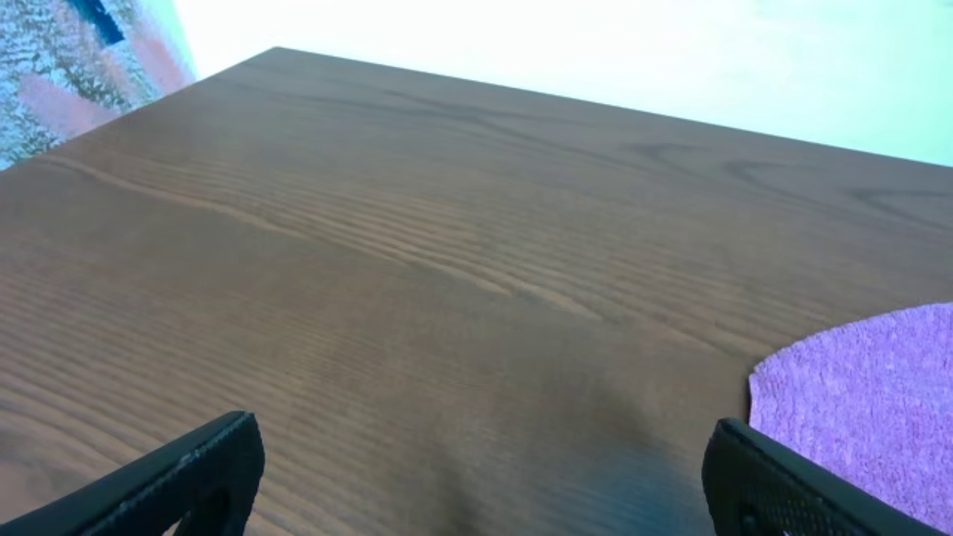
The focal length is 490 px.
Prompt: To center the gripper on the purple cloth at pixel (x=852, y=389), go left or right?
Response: right

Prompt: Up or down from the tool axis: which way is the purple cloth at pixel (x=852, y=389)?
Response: down

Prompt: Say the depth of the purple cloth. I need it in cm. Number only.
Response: 28

